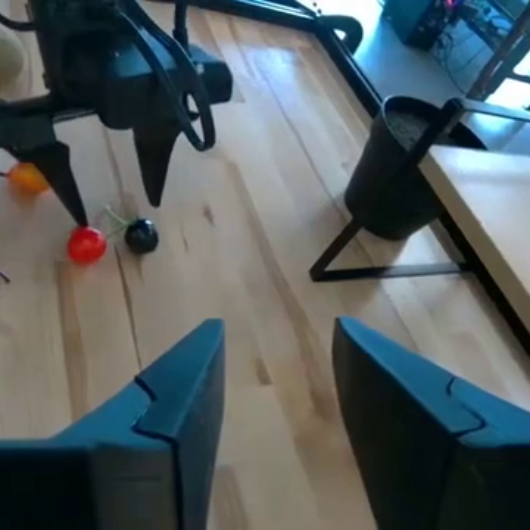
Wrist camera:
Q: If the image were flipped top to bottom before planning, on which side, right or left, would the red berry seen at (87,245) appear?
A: left
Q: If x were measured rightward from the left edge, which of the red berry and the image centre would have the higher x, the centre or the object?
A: the centre
